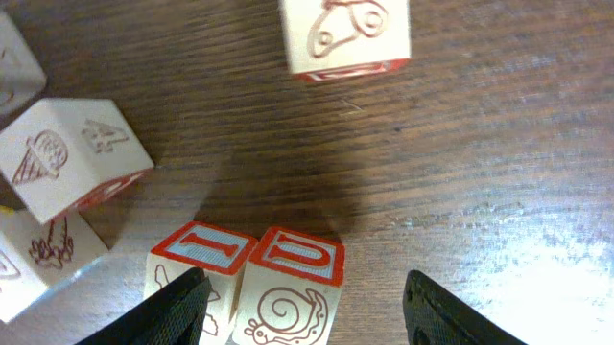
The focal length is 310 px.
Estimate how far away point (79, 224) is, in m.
0.131
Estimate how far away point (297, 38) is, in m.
0.078
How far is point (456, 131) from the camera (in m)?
0.106
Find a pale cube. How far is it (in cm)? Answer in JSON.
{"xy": [73, 154], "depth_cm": 9.5}
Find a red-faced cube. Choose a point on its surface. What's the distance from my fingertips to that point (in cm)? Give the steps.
Where the fingertips would meet: pixel (303, 285), depth ≈ 9.5 cm
Red-faced cube: pixel (293, 279), depth ≈ 9.2 cm
Ahead = object depth - fingertip depth = 9.2 - 9.5 = -0.3 cm
Right of the fingertips ≈ -0.3 cm
Down from the fingertips ≈ -0.3 cm
Total distance = √(ahead² + right² + down²) = √((-0.3)² + (-0.3)² + (-0.3)²) = 0.5 cm
